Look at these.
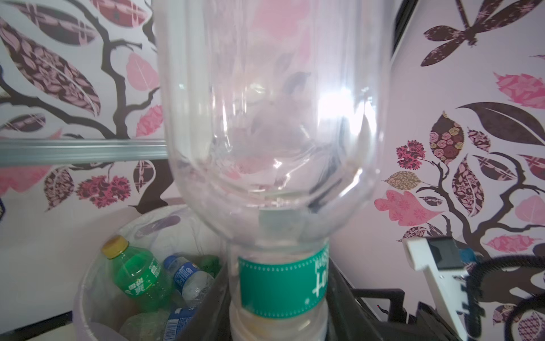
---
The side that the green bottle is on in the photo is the left.
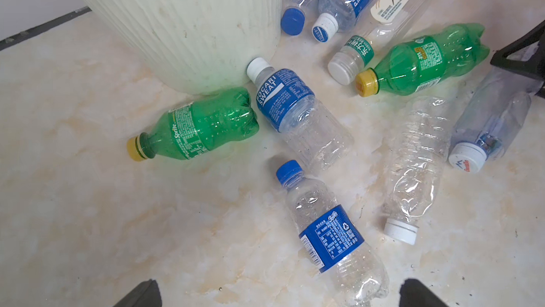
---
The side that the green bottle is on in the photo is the right.
